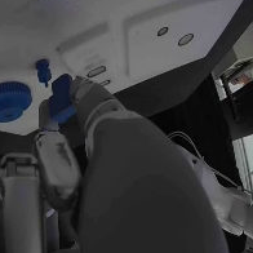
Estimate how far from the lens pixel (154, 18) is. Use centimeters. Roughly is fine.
16 cm
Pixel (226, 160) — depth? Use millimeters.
1430 mm
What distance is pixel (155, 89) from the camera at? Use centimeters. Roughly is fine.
40 cm
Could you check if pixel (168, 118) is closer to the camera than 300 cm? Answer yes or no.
yes
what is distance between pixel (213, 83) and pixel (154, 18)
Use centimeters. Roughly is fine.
166 cm
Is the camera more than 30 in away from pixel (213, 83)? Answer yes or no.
yes
